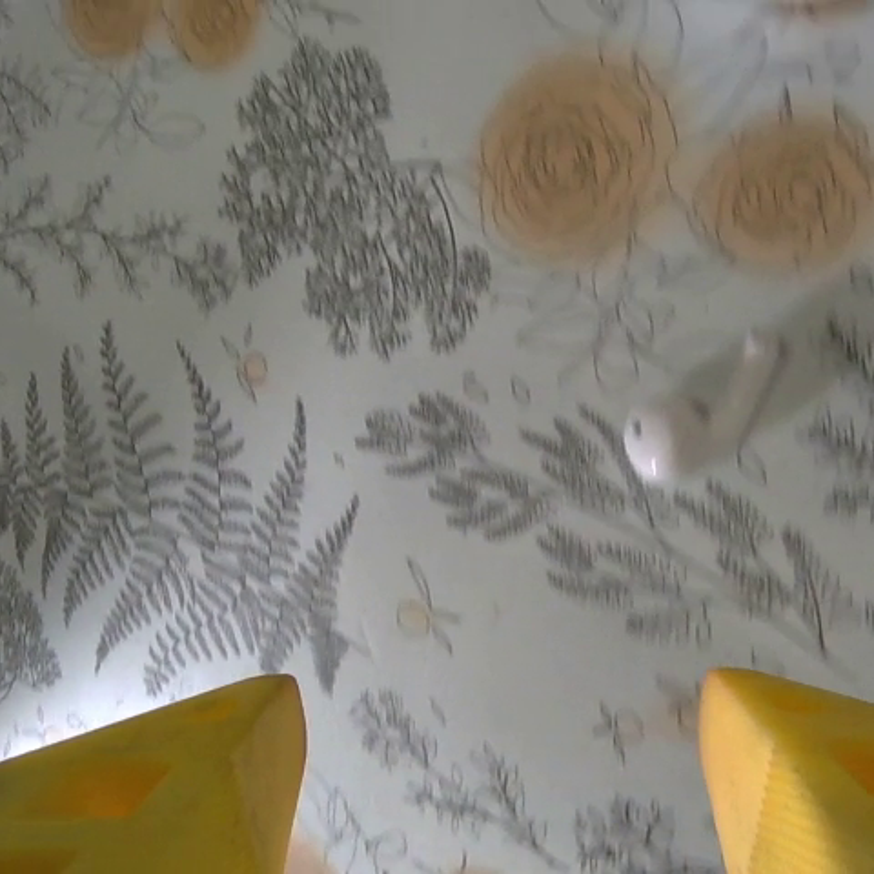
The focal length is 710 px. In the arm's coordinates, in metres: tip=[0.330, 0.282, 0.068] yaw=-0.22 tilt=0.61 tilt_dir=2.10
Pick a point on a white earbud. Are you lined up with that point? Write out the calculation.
White earbud: pixel (676, 436)
Where the gripper would land, going straight down: (614, 611)
Gap right in the picture ~ 0.015 m
Gap up in the picture ~ 0.035 m
Picture right, in the arm's axes = (cos(yaw), sin(yaw)) = (cos(-0.22), sin(-0.22)) = (0.976, -0.218)
Picture up, in the arm's axes = (-sin(yaw), cos(yaw)) = (0.218, 0.976)
Move = gap right * picture right + gap up * picture up = 0.015 * (0.976, -0.218) + 0.035 * (0.218, 0.976) = (0.022, 0.031) m
Target = tip + move = (0.330, 0.282) + (0.022, 0.031) = (0.352, 0.313) m
Distance to move = sqrt(0.022**2 + 0.031**2) = 0.038 m
Lined up (within 0.02 m)? 0.038 >= 0.02, so no
